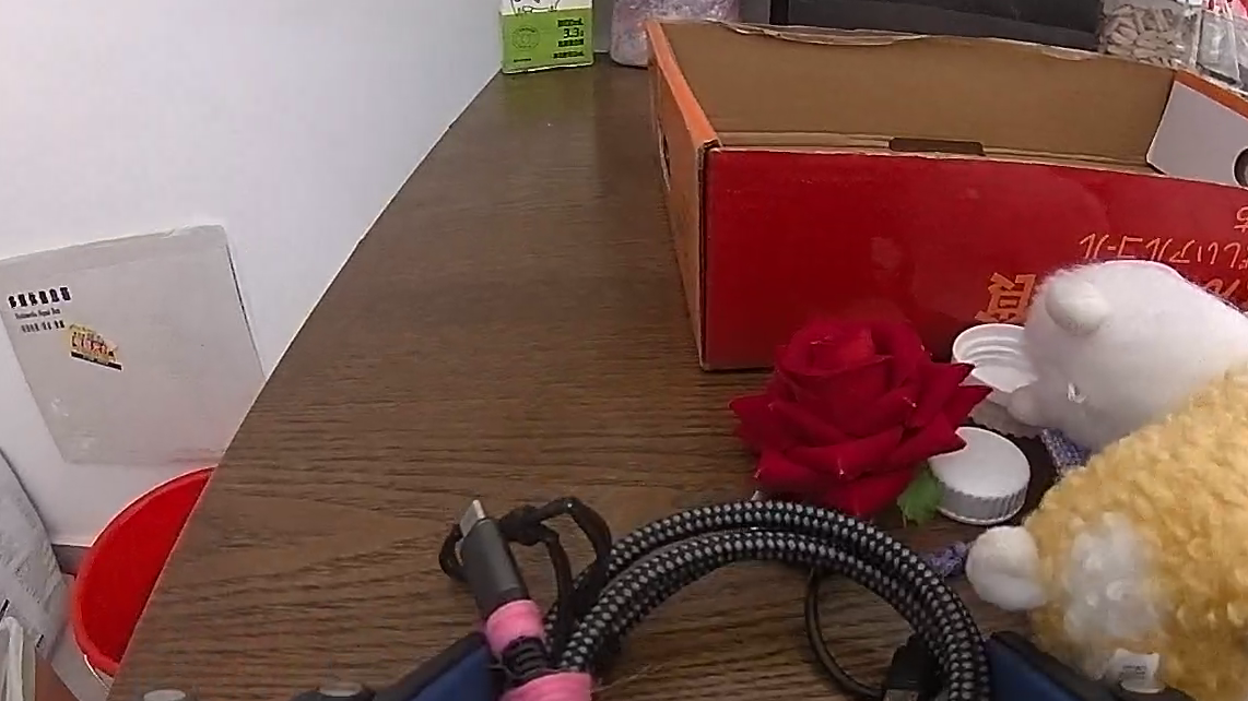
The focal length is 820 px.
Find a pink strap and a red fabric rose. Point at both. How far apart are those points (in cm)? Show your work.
Pink strap: pixel (548, 700), depth ≈ 12.9 cm
Red fabric rose: pixel (858, 404), depth ≈ 18.9 cm
Gap in the image plane ≈ 7.9 cm
Depth gap = 18.9 - 12.9 = 6.0 cm
Distance = √(gap in the image plane² + depth gap²) = √(7.9² + 6.0²) = 9.9 cm
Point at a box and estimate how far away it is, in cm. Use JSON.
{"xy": [839, 173], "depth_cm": 21.0}
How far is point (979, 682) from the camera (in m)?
0.135
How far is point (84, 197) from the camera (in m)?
0.673
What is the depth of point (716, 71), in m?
0.397
